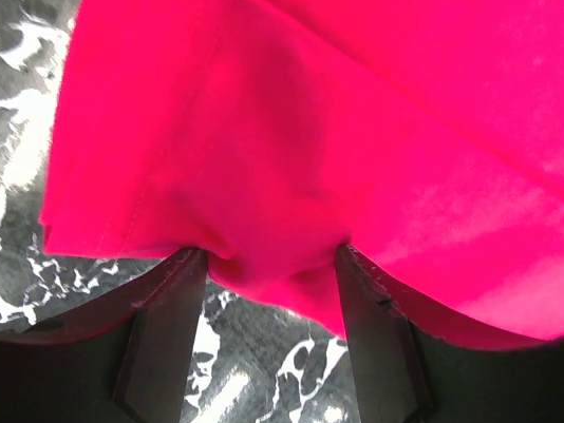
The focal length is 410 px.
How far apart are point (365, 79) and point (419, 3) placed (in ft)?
0.090

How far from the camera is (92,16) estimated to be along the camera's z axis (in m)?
0.112

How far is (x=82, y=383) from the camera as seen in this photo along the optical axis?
0.059 m

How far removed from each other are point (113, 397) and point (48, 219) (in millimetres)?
87

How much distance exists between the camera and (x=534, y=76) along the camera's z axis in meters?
0.141

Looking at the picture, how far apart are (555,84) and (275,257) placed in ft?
0.378

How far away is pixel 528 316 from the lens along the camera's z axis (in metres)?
0.183

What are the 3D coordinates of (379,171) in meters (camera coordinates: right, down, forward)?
(0.034, -0.014, 0.144)

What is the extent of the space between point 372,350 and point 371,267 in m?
0.026

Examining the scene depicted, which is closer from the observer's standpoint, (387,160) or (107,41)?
(107,41)

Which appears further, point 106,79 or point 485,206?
point 485,206

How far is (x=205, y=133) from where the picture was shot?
5.14 inches

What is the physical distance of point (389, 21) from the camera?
0.126 m

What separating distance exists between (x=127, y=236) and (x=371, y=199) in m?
0.085

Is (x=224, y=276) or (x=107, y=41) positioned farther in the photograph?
(x=224, y=276)

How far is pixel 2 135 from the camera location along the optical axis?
0.123 meters

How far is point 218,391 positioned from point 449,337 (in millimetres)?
139

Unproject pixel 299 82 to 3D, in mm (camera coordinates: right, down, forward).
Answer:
(5, -40, 128)

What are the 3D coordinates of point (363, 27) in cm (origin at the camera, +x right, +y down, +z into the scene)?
(2.5, -5.7, 12.6)

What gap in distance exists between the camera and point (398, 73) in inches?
5.24

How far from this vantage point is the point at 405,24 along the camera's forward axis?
127mm
